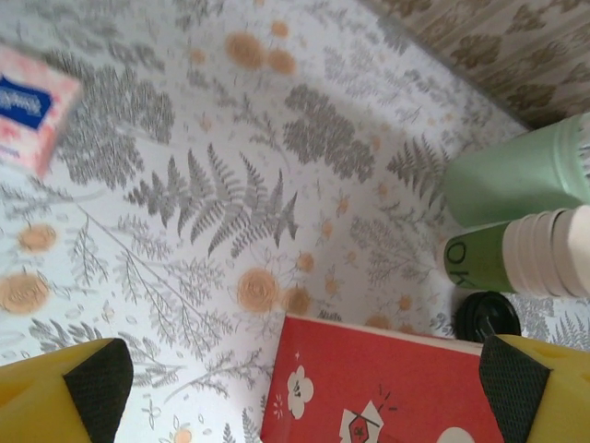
Input: A robot ignoring depth compares the image sizes of the tissue pack and the pale green cup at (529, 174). Would it underestimate or overestimate the true size of the pale green cup relative to the tissue pack? Format: JSON
Output: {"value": "underestimate"}
Input: Wedging a spacer between the black lid and the tissue pack, should it be placed just left or right of the tissue pack in the image? Format: JSON
Output: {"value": "right"}
Input: A helper must lay a rope straight from the camera to one object. Which requires the longest rope, the tissue pack or the black lid? Format: JSON
Output: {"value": "the black lid"}
Input: Splitting the photo down the middle, which half would be wrong to throw away if the black lid is needed, left or right? Format: JSON
Output: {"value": "right"}
Input: If this image were shown on a transparent display and viewed from its back, is the tissue pack to the right or left of the pale green cup? Format: JSON
Output: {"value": "right"}
Input: Were the pale green cup moved across to the gripper's other side, would it appear left of the gripper in the image? Format: JSON
Output: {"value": "yes"}
